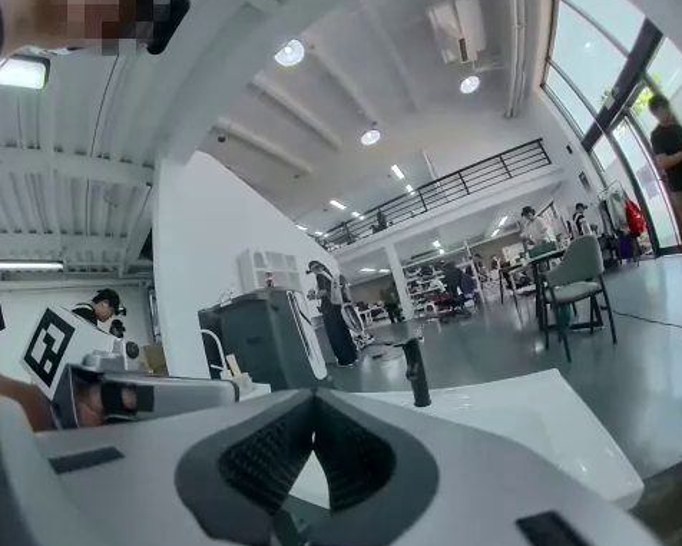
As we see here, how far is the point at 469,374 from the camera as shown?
1716 mm

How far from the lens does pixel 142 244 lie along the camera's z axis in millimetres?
2547

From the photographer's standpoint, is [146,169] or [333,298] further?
[333,298]

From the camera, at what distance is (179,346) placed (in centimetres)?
116.9

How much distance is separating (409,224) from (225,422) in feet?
20.235

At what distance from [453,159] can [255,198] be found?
17.081ft

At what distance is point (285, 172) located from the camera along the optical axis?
636.6 cm

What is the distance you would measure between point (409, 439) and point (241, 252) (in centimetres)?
311.5

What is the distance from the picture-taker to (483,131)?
15.243 feet

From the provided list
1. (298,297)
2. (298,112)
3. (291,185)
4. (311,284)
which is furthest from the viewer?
(291,185)

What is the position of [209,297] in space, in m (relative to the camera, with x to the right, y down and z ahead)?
(-1.439, 0.260, 2.117)

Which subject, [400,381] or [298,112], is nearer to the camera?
[400,381]

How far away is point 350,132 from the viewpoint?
222.42 inches

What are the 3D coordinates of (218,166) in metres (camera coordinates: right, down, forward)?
(-1.903, -1.717, 2.942)

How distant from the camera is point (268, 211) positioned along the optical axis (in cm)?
366.6

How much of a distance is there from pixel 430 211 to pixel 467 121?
8.745 feet

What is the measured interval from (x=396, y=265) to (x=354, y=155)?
3.434m

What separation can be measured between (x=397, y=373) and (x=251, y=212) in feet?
10.190

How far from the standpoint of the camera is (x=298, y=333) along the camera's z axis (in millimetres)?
1598

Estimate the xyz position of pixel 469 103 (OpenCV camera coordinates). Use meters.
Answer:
(3.384, -4.358, 4.460)

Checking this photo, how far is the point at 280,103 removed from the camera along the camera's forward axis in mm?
4335

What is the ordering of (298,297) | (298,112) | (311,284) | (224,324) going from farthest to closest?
(298,112) > (311,284) > (298,297) > (224,324)

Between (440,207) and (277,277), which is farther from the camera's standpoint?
(440,207)
